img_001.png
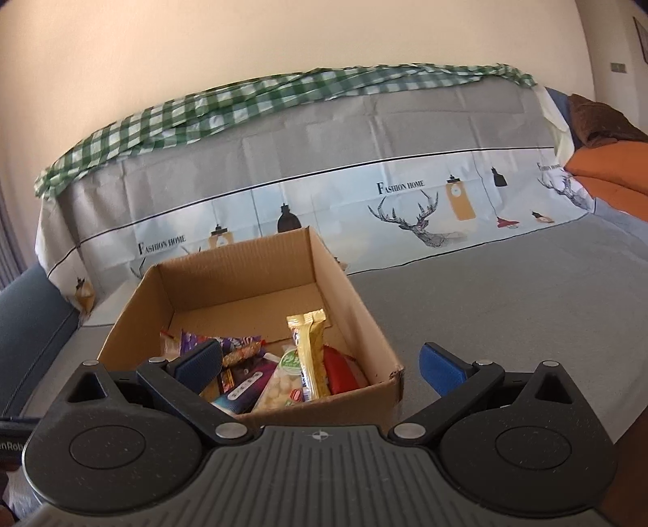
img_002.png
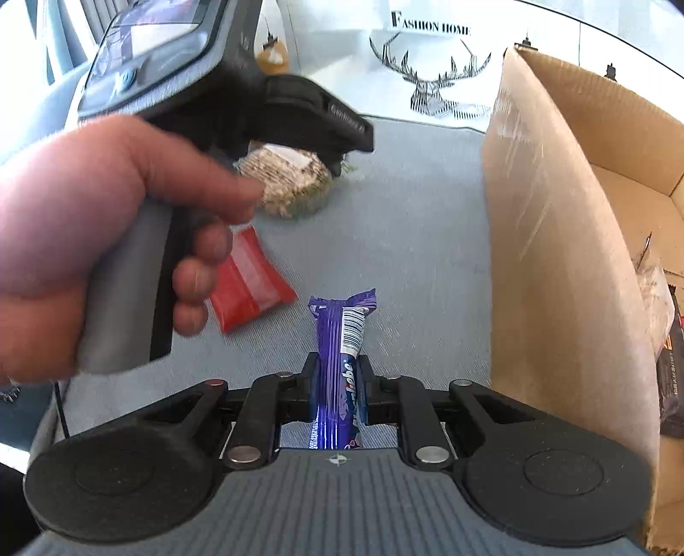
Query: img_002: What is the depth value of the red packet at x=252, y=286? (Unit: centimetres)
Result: 21.3 cm
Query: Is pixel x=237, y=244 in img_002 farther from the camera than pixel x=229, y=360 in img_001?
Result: no
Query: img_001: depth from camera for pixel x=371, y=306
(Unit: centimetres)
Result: 48.8 cm
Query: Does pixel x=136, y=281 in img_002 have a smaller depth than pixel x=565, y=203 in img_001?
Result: yes
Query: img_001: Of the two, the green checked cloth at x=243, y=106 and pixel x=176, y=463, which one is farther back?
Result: the green checked cloth at x=243, y=106
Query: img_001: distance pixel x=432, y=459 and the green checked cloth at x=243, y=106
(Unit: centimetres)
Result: 76.5 cm
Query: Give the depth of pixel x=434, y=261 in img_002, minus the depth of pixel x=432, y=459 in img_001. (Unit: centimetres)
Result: 17.8 cm
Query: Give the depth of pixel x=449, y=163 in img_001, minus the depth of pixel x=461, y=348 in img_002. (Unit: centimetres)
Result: 54.9 cm
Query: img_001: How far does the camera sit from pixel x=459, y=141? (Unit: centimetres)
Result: 73.7 cm
